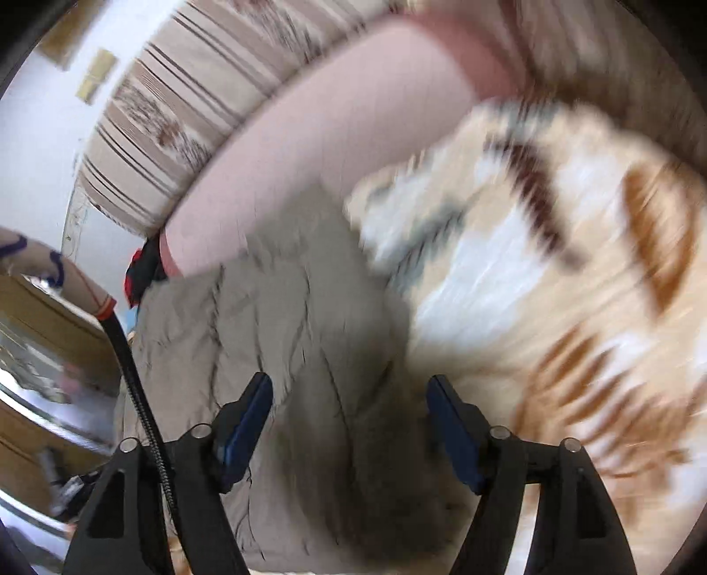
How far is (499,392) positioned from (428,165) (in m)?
0.29

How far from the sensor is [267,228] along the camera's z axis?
242mm

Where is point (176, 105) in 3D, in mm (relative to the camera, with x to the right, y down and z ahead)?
(-305, -351, 309)

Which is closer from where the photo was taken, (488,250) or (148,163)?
(488,250)

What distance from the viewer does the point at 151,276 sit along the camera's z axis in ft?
2.07

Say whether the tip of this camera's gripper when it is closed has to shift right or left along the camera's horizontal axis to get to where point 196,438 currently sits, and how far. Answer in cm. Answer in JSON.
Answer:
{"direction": "left", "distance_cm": 4.9}

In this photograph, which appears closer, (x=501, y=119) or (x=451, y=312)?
(x=451, y=312)

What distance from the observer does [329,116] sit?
0.32 meters

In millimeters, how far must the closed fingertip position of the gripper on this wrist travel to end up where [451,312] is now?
111

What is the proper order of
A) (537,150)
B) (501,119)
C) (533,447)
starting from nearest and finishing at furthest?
(533,447)
(537,150)
(501,119)

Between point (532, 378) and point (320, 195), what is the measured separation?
0.22 meters

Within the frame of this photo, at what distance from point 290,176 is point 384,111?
170 mm

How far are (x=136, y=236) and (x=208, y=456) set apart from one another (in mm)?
973

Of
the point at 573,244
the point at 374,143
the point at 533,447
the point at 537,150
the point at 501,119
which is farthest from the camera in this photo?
the point at 374,143

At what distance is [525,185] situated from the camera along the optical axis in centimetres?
20.0

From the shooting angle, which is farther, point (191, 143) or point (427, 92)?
point (191, 143)

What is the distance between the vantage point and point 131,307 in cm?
80.4

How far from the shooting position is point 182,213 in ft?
1.47

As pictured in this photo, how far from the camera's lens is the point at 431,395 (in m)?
0.11

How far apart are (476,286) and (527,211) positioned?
0.09m

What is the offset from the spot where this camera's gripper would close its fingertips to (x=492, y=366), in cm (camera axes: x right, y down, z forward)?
(9.6, 0.5, 3.4)

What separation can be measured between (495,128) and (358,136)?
0.19m

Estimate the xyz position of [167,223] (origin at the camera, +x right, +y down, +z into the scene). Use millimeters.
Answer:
(-398, -177, 478)

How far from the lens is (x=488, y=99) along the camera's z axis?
278 millimetres

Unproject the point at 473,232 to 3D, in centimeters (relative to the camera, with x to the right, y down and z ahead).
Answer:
(11.1, -6.4, 21.8)

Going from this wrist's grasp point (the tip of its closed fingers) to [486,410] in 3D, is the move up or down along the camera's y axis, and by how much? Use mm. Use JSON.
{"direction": "down", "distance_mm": 33}

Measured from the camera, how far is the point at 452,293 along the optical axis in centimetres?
20.8
